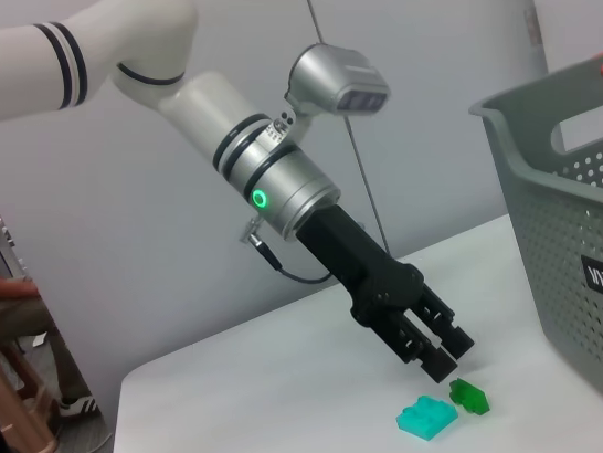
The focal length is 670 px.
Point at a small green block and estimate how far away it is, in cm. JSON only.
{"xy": [469, 397], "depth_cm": 48.3}
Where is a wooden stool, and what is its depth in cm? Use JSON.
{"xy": [28, 433], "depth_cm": 246.9}
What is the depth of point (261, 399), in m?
0.618
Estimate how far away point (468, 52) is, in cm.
83.0
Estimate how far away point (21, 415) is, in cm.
246.5
